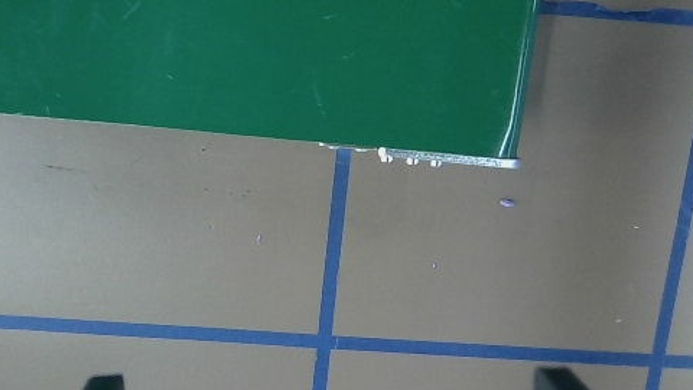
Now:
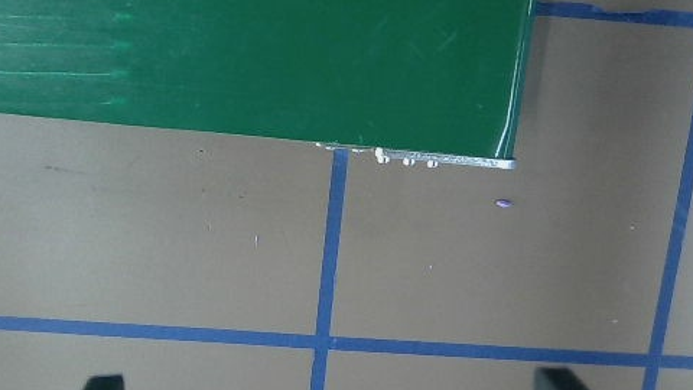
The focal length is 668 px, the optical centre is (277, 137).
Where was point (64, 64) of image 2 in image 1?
[66, 63]
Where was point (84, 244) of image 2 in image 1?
[86, 244]
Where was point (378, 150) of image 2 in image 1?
[382, 150]
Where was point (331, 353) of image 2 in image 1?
[333, 352]
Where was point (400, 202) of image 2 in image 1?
[403, 202]
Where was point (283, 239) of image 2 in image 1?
[286, 238]
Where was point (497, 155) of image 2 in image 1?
[501, 154]
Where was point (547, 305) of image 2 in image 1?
[551, 305]
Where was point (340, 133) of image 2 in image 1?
[343, 133]
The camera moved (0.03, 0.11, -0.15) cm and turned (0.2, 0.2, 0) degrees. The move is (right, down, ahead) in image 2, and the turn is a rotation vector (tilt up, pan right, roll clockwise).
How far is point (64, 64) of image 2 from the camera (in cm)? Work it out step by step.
Match in image 1: (66, 63)
Lens distortion: small
Without the rotation = (66, 63) rotated by (-0.2, -0.2, 0) degrees = (64, 65)
Shift in y = 65 - 64 = 1 px, too small to triangulate
Depth by eye ≈ 36.2 cm
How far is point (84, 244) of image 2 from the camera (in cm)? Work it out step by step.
Match in image 1: (86, 244)
Lens distortion: small
Without the rotation = (86, 244) rotated by (-0.2, -0.2, 0) degrees = (83, 247)
Shift in y = 247 - 244 = 3 px, too small to triangulate
Depth by eye ≈ 45.2 cm
